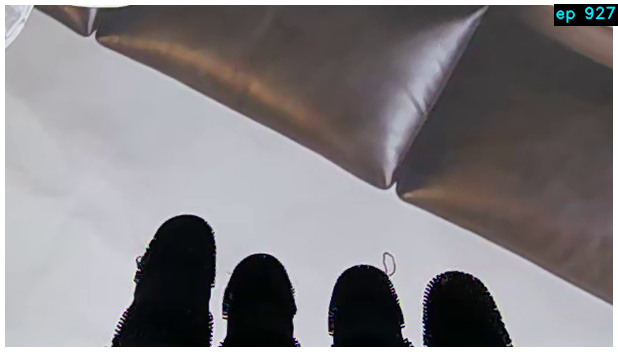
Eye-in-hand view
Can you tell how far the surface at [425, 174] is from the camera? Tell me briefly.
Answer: About 54.2 cm.
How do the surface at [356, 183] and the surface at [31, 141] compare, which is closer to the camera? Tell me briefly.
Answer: The nearer one is the surface at [356, 183].
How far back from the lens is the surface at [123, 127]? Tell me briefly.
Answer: 61.3 cm.
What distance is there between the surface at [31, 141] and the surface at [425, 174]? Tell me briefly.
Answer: roughly 45.3 cm
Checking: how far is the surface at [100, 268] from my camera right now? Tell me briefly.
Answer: Around 60.7 cm.
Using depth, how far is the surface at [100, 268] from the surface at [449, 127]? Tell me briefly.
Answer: Roughly 40.0 cm.
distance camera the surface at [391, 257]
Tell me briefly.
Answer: It's about 54.4 cm away.
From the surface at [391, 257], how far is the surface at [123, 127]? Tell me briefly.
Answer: Approximately 32.5 cm.
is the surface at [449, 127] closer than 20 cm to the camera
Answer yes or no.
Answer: No.
